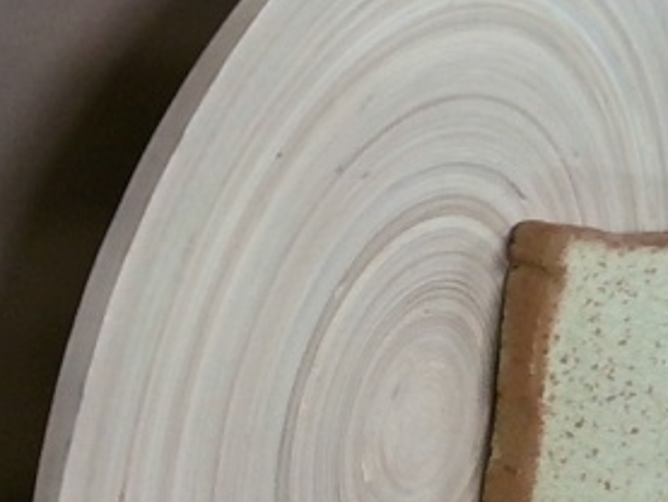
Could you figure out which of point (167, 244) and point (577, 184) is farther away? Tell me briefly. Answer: Point (577, 184).
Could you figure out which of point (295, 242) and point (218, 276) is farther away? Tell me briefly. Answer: Point (295, 242).
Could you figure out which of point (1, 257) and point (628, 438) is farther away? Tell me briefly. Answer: Point (628, 438).
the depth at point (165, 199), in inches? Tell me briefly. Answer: Roughly 5.7in from the viewpoint.
